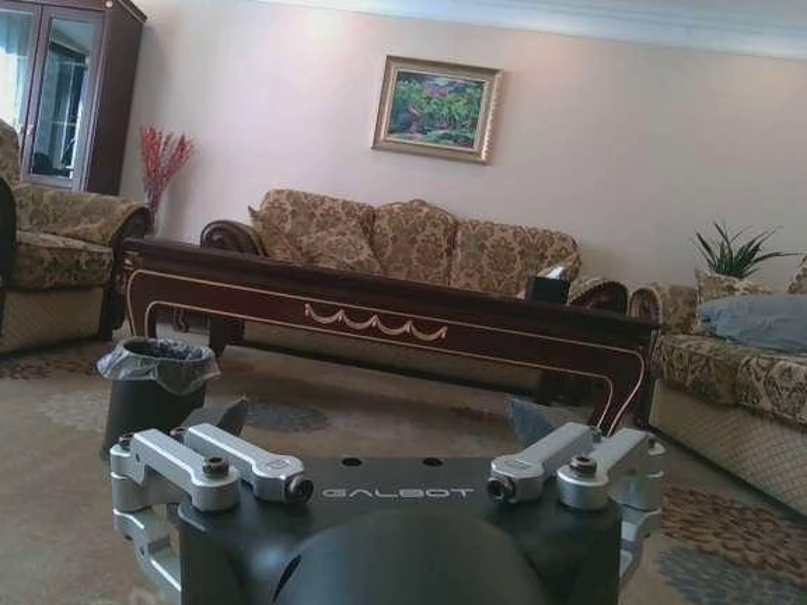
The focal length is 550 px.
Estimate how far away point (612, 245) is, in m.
3.66
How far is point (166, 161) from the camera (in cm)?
387.4
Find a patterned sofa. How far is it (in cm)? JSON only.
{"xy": [402, 244], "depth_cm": 350.3}
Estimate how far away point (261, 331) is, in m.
2.91
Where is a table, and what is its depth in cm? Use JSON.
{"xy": [388, 321], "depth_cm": 174.8}
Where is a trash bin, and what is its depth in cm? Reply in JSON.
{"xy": [154, 388], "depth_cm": 121.4}
